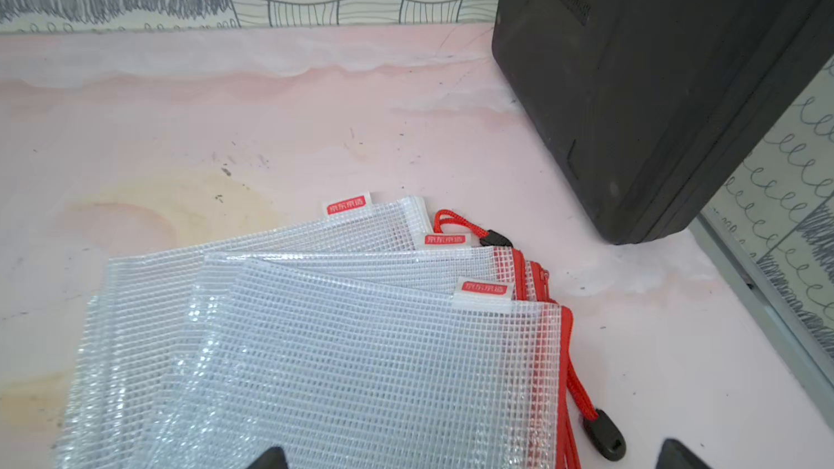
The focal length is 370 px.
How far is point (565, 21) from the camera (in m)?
0.252
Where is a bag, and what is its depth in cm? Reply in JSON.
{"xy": [378, 388], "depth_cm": 18.3}
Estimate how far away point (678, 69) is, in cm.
17.7
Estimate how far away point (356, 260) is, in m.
0.227
